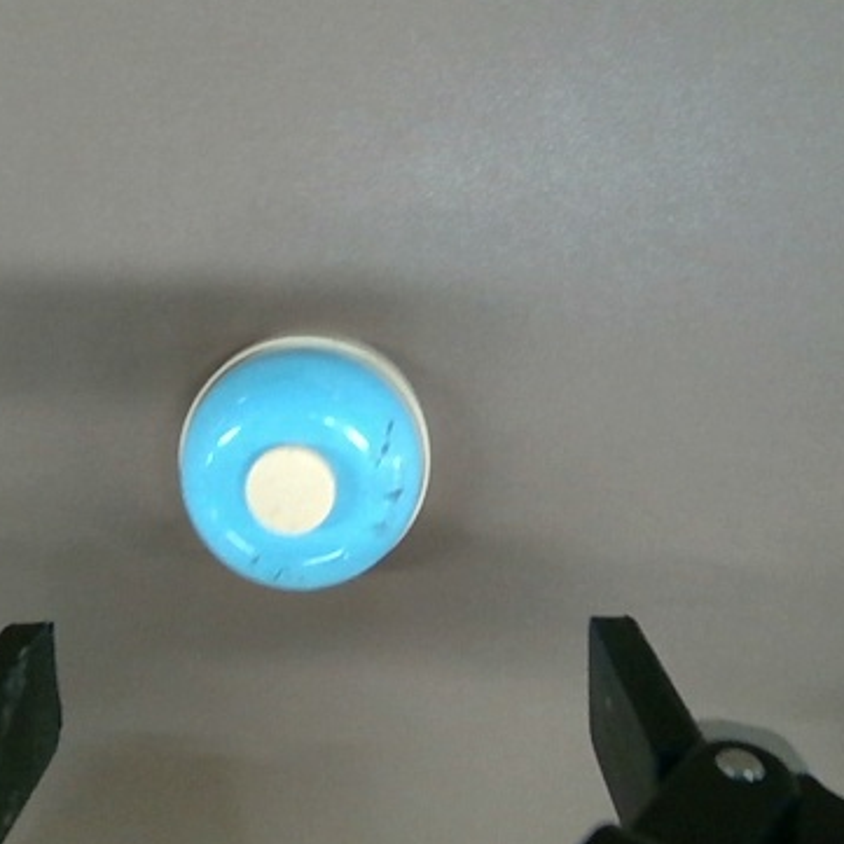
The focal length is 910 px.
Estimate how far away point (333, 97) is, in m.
0.234
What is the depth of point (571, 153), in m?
0.235
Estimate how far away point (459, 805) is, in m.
0.249
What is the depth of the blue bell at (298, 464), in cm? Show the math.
Physical size: about 5.9 cm
Edge pixels: (181, 464), (429, 464)
Size in pixels = 429 - 181 = 248 px
Depth = focal length * physical size / size in pixels = 910 * 5.9 / 248 = 21.6 cm
